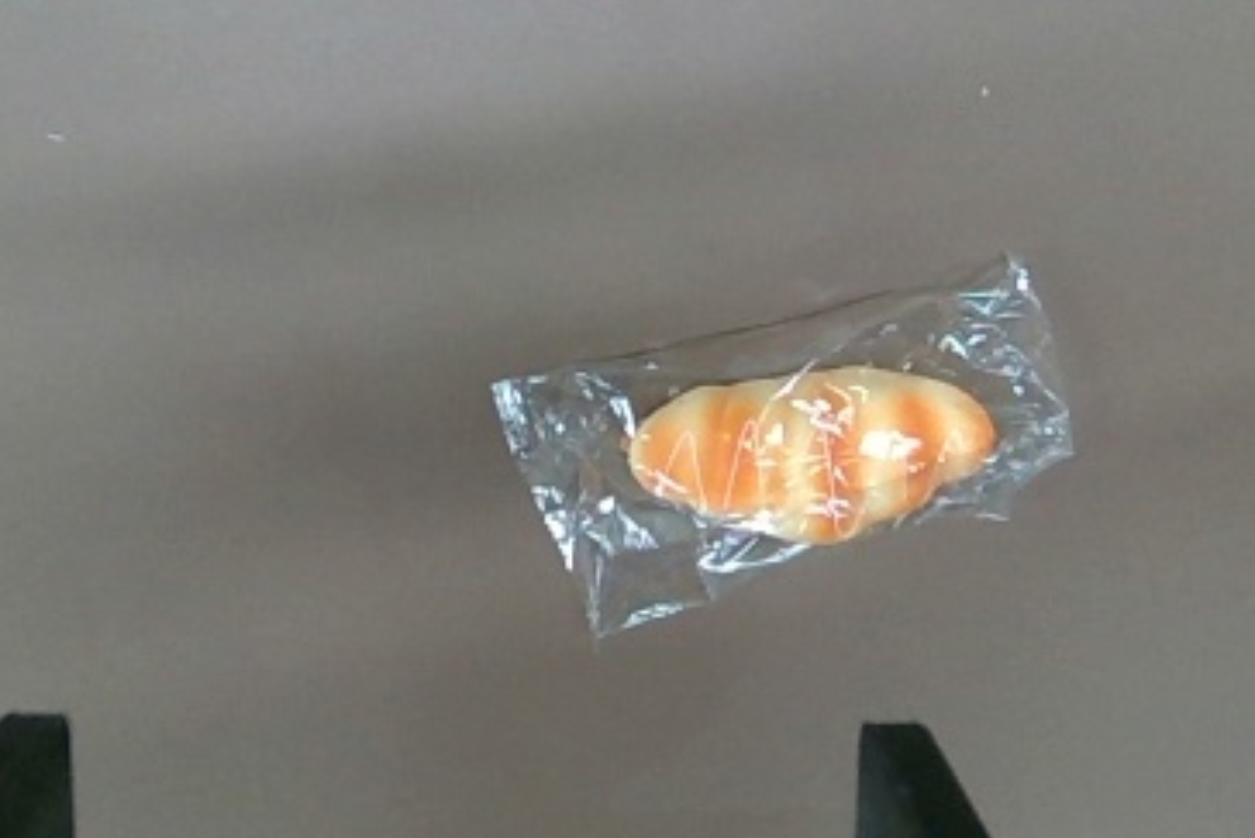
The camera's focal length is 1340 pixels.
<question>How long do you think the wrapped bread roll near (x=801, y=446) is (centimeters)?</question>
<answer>12.9 centimeters</answer>
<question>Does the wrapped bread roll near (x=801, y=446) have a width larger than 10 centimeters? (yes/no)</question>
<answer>no</answer>
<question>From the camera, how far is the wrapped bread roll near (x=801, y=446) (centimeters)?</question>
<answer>47.0 centimeters</answer>
